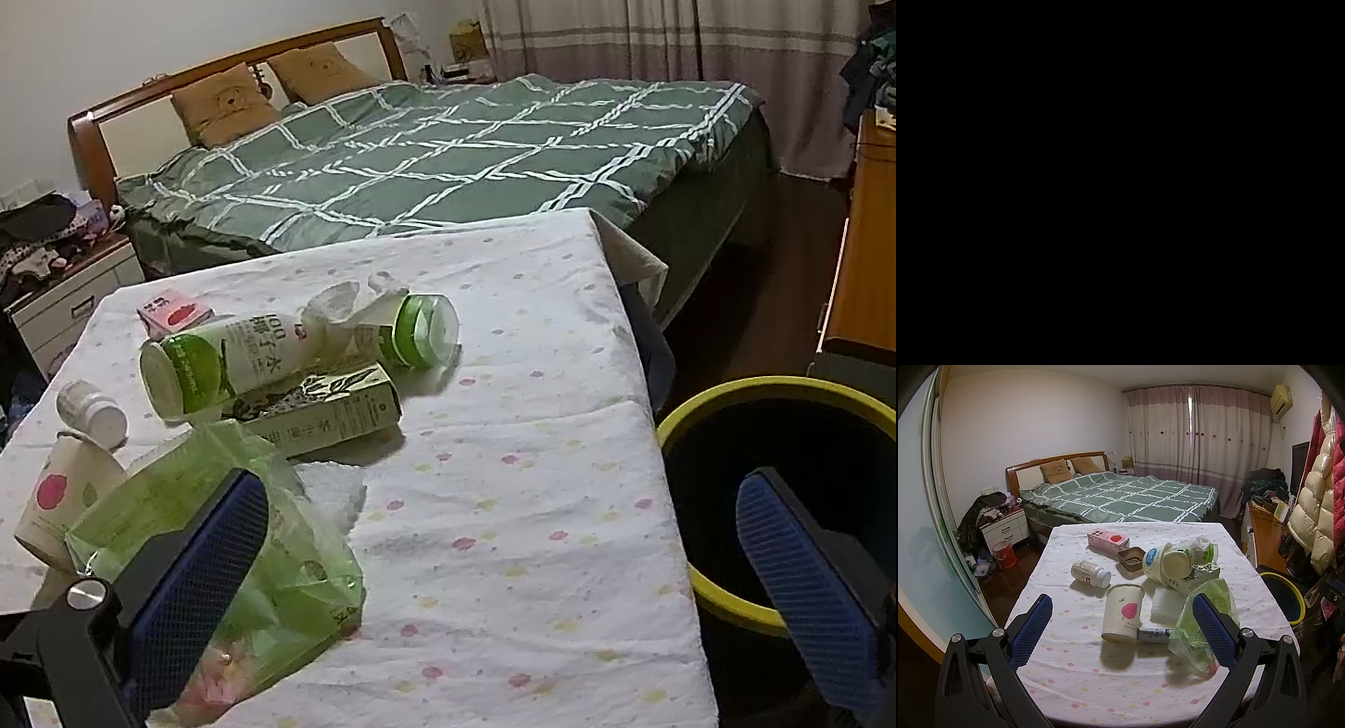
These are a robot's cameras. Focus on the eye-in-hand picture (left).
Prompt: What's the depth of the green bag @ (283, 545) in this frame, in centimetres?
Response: Somewhere near 27.1 centimetres.

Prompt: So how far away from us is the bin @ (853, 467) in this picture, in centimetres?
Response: The depth is 38.2 centimetres.

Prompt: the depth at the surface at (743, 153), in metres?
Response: The depth is 1.678 metres.

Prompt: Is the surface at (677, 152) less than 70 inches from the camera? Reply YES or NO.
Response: YES

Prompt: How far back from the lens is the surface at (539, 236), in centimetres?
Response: Approximately 56.6 centimetres.

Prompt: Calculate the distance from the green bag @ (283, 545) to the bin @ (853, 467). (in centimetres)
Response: It comes to 43.2 centimetres.

